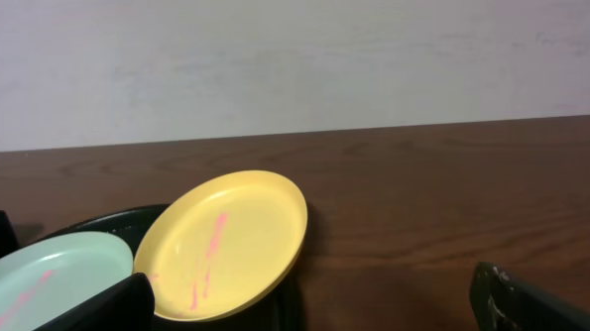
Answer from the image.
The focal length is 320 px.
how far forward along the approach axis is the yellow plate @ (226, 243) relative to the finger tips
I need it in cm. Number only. 21.5
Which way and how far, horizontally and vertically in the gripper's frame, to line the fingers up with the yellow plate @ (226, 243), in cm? 8.4 left, 13.9 down
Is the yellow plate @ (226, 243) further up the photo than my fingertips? yes
